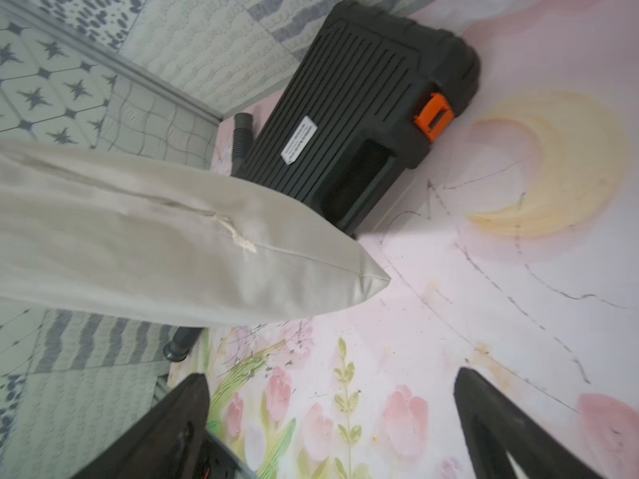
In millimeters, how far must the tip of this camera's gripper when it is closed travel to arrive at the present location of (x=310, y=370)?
346

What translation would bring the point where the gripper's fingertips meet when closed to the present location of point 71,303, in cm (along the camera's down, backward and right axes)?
(-1.8, -4.6, -13.1)

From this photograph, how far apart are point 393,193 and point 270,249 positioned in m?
0.254

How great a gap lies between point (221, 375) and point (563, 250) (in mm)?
594

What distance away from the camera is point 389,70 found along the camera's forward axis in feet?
1.045

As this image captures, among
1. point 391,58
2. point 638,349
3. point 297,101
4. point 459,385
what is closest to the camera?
point 459,385

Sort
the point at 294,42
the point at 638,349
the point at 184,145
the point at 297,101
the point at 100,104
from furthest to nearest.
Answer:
the point at 184,145 → the point at 100,104 → the point at 294,42 → the point at 297,101 → the point at 638,349

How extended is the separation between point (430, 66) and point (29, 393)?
91.9 centimetres

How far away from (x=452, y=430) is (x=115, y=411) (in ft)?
2.634

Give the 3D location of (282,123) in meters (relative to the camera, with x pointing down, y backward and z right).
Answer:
(-0.186, -0.458, -0.063)

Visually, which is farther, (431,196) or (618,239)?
(431,196)

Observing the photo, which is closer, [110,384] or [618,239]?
[618,239]

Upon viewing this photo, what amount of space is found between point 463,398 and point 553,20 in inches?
15.41

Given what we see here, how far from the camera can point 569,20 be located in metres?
0.268

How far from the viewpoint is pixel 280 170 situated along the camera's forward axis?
432 millimetres

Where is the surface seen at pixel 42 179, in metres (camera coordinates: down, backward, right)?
(-0.028, -0.137, -0.137)

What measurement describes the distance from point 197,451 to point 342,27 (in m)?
0.480

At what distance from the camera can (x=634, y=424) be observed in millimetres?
196

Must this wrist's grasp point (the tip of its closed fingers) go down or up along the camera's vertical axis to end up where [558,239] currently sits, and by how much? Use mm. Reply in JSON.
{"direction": "up", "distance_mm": 49}

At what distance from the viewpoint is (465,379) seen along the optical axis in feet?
0.294

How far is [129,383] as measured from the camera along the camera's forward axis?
2.360 ft

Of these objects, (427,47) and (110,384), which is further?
(110,384)

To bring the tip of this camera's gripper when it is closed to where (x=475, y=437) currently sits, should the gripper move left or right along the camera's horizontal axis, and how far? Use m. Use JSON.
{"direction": "right", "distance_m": 0.045}

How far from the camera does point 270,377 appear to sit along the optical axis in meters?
0.468

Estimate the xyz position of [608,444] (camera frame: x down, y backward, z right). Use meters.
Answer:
(0.149, -0.203, 0.225)

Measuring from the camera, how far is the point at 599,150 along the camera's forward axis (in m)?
0.235

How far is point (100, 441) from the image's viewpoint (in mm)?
678
